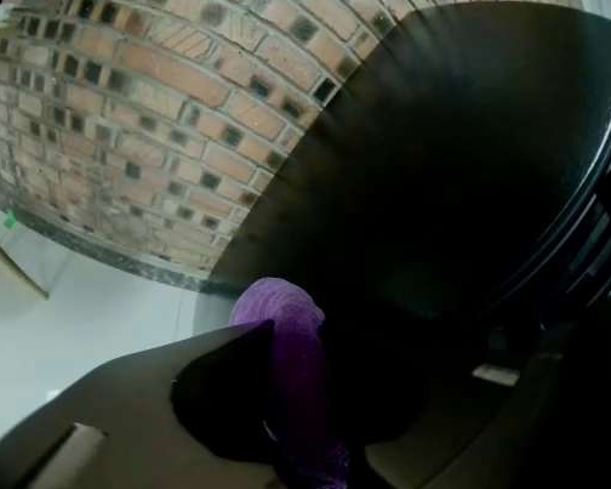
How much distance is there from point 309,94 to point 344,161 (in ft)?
0.619

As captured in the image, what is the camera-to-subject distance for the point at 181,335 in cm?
58.9

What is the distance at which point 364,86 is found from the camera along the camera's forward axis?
0.229 metres

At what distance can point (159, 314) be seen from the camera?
0.561 m

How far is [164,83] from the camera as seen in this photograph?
19.8 centimetres

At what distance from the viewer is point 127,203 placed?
0.354m

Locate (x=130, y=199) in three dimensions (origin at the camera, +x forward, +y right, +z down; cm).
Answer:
(35.0, -45.8, -10.7)

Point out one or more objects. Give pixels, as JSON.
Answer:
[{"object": "cloth", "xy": [289, 325]}]

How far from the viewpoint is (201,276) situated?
2.019 ft

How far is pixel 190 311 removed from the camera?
2.094 feet

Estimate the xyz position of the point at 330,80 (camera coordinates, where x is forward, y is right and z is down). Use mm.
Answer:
(268, 53, -309)

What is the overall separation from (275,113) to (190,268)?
58.3 centimetres

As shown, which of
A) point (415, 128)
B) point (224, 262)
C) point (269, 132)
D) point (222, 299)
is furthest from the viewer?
point (224, 262)

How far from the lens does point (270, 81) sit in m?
0.251

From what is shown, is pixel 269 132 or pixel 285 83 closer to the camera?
pixel 285 83

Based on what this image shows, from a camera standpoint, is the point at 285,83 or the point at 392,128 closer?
the point at 392,128

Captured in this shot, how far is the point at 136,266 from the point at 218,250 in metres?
0.338

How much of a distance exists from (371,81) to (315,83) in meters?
0.109
